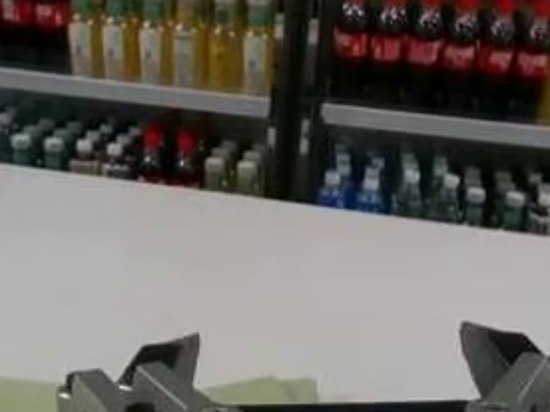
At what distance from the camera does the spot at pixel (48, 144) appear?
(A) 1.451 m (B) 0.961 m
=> (A)
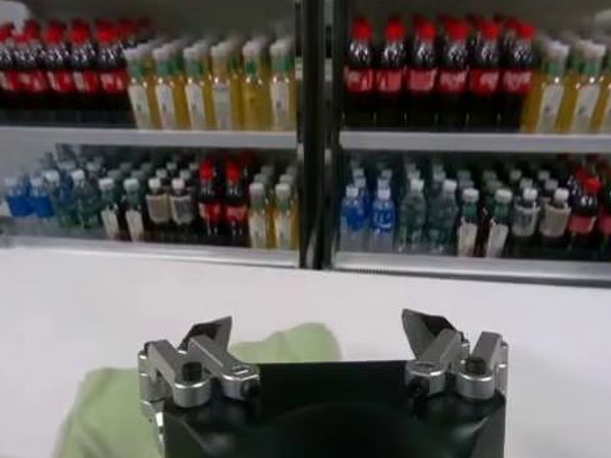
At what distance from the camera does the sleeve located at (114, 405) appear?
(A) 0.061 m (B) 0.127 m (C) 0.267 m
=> (C)
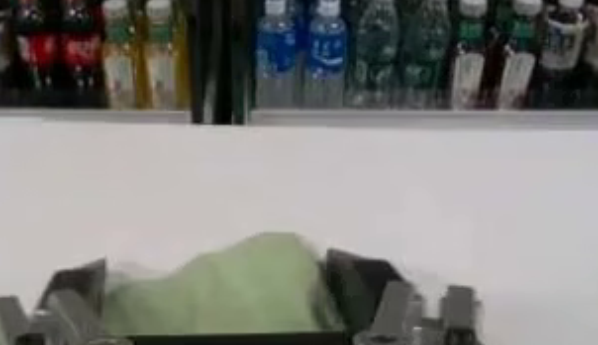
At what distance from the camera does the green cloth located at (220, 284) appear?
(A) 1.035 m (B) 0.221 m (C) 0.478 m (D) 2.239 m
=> (B)
